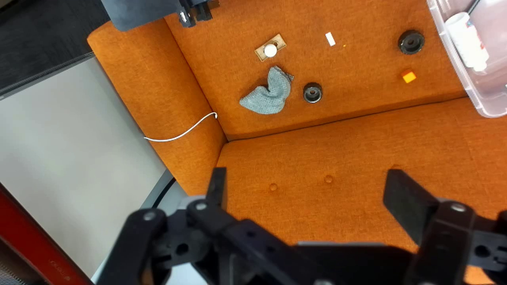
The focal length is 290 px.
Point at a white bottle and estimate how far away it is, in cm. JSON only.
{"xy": [469, 44], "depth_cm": 75.4}
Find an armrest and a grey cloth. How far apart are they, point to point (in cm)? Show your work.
Armrest: pixel (140, 56), depth ≈ 86.8 cm
Grey cloth: pixel (264, 101), depth ≈ 93.0 cm
Difference across the image ≈ 39.6 cm
Depth difference = 93.0 − 86.8 = 6.2 cm
Total distance = √(difference across the image² + depth difference²) = √(39.6² + 6.2²) = 40.1 cm
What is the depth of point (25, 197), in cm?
67.2
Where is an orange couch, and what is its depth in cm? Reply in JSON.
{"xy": [307, 158], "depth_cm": 92.4}
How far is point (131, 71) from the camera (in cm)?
87.8
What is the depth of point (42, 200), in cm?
71.0
